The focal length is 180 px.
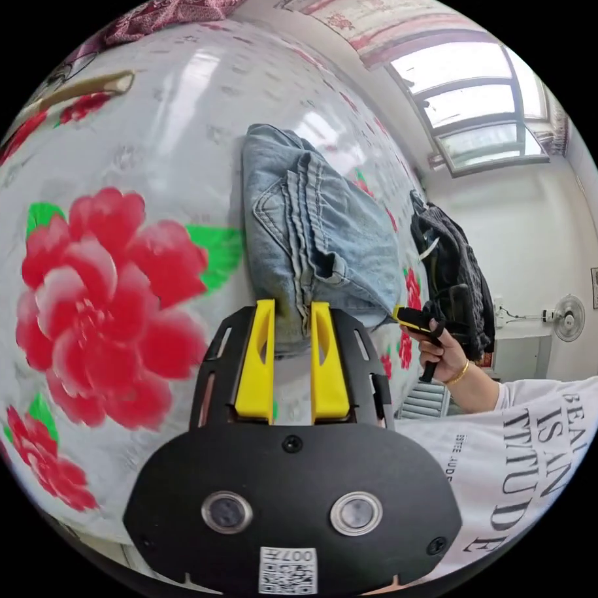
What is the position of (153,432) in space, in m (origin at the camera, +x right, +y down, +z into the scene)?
(-0.121, 0.111, 0.097)

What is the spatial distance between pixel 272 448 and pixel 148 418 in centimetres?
13.6

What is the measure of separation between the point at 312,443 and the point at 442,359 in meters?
0.33

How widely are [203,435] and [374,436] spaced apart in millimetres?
55

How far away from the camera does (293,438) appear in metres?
0.05

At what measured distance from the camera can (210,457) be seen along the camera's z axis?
39mm

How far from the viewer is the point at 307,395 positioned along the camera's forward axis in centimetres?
20.8

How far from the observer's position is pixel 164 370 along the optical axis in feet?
0.38

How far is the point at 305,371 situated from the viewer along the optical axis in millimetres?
211

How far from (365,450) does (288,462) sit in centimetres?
2.3

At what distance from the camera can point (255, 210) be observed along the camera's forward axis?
0.514 feet

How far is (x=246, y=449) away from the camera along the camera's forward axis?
43 millimetres

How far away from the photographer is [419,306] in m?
0.60

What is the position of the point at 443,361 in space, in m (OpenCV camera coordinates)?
(0.254, 0.109, 0.252)

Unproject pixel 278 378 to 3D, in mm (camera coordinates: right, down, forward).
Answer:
(-22, 85, 187)

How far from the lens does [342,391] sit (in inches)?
2.64

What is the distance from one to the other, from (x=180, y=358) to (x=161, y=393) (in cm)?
3.5
